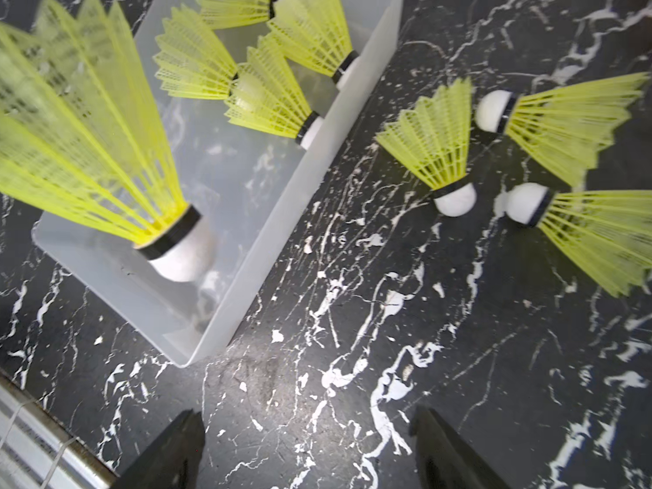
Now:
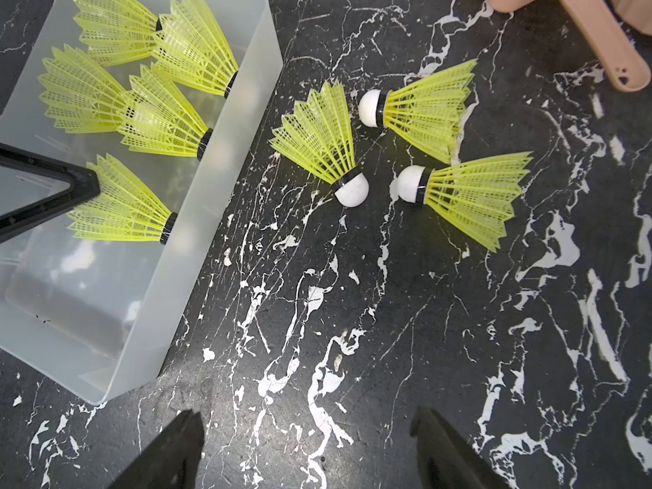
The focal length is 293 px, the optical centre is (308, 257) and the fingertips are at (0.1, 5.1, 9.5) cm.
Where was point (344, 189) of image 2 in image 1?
[449, 198]
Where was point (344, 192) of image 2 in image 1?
[448, 200]
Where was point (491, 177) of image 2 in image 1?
[639, 215]
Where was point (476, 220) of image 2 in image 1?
[605, 259]
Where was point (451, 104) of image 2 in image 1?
[600, 123]
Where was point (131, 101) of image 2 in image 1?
[238, 71]
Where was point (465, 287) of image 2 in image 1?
[563, 324]
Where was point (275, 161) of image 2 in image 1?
[371, 153]
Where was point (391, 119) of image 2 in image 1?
[518, 127]
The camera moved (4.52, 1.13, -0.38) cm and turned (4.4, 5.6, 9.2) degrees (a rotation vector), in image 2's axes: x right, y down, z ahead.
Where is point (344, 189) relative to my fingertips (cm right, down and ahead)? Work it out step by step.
In image 1: (449, 198)
Lens distortion: small
Corrected for the turn = (449, 198) rotated by (-4.4, -5.6, -9.2) degrees = (405, 205)
Disparity in x = 405 - 344 = 61 px
Pixels from centre = 405 - 308 = 97 px
Depth = (focal length * move right - pixels from centre * move ahead) / disparity = (293 * 4.52 - 97 * (-0.38)) / 61 = (1324.36 - (-36.86)) / 61 = 1361.22 / 61 = 22.3 cm
Right of the camera: about 2.8 cm
Down from the camera: about -4.8 cm
From the fingertips = (right, down, depth) - fingertips = (2.8, -4.8, 22.3) - (0.1, 5.1, 9.5) = (2.7, -9.9, 12.8) cm
Is that point where the fingertips would close? no
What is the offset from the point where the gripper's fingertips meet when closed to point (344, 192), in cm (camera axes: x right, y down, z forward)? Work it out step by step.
In image 1: (448, 200)
Lens distortion: small
Corrected for the turn = (448, 200) rotated by (-4.4, -5.6, -9.2) degrees = (404, 207)
Disparity in x = 404 - 344 = 60 px
Pixels from centre = 404 - 308 = 96 px
Depth = (focal length * move right - pixels from centre * move ahead) / disparity = (293 * 4.52 - 96 * (-0.38)) / 60 = (1324.36 - (-36.48)) / 60 = 1360.84 / 60 = 22.7 cm
Right of the camera: about 2.7 cm
Down from the camera: about -4.7 cm
From the fingertips = (right, down, depth) - fingertips = (2.7, -4.7, 22.7) - (0.1, 5.1, 9.5) = (2.6, -9.8, 13.2) cm
Is that point where the fingertips would close? no
